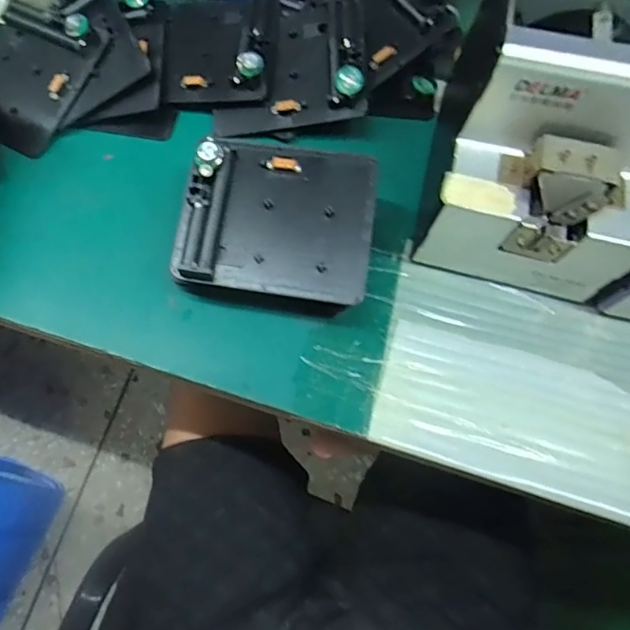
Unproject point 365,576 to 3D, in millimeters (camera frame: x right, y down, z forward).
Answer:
(39, 247, 499)

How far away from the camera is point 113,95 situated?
16.18 inches

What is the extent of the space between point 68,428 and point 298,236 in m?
0.937

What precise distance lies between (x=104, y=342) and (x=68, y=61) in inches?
10.58

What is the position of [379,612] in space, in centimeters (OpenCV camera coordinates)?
(5.1, 27.0, 48.4)

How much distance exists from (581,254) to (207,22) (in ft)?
1.226

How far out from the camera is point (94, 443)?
1.027 m

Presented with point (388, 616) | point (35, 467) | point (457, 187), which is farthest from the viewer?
point (35, 467)

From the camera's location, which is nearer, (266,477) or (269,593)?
(269,593)

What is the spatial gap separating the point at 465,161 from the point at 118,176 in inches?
10.86

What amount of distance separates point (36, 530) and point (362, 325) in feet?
3.051

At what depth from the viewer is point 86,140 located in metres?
0.410

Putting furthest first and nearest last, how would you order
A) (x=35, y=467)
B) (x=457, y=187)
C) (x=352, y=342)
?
(x=35, y=467), (x=352, y=342), (x=457, y=187)

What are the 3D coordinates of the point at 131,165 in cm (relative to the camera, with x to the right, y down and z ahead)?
(-16.5, -13.4, 40.8)

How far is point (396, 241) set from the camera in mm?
405

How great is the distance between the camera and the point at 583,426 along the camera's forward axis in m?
0.369

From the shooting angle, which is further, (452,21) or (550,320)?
(452,21)

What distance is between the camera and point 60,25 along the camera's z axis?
40.1 centimetres

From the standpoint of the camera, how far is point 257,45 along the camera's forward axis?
421 mm

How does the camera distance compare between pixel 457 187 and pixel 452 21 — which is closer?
pixel 457 187

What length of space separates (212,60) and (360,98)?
0.141 metres

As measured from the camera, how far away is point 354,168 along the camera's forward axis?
36.0 centimetres

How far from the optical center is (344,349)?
1.205ft
